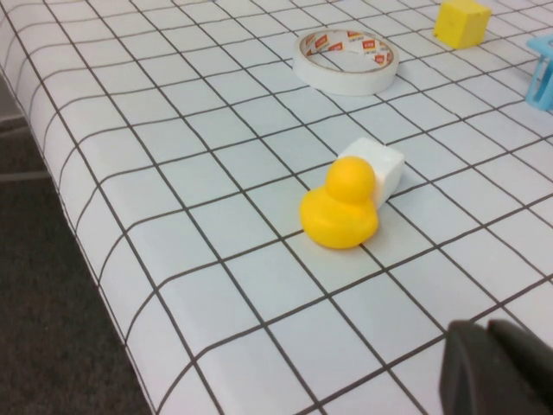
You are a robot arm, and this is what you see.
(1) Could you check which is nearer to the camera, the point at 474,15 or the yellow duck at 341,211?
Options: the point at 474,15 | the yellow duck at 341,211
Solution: the yellow duck at 341,211
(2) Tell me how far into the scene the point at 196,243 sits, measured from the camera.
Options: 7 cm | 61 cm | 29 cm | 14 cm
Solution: 29 cm
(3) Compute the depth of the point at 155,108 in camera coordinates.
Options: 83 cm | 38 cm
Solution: 38 cm
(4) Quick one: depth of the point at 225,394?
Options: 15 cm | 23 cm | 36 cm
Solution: 23 cm
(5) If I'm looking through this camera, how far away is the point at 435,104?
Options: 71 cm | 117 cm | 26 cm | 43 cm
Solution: 43 cm
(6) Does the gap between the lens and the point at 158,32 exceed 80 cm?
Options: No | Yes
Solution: No
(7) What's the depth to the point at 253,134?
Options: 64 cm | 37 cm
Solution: 37 cm
